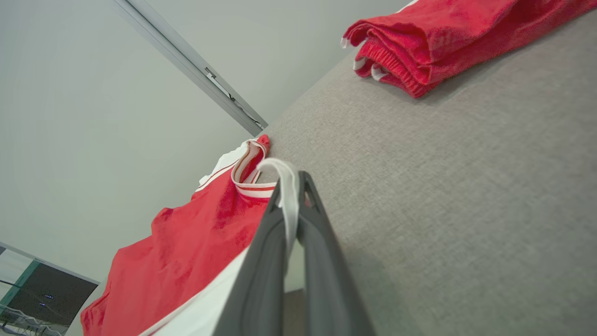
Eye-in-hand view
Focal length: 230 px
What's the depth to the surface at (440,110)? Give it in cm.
17.4
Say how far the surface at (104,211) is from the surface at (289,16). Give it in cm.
89.3
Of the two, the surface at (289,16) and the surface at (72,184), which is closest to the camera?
surface at (289,16)
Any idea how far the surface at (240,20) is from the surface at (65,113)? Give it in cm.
56.7
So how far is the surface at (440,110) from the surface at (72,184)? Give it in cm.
102.3
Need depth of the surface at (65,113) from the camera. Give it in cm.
62.5
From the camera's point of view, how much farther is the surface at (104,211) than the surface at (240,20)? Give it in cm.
21.0
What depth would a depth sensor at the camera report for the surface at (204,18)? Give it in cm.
57.2
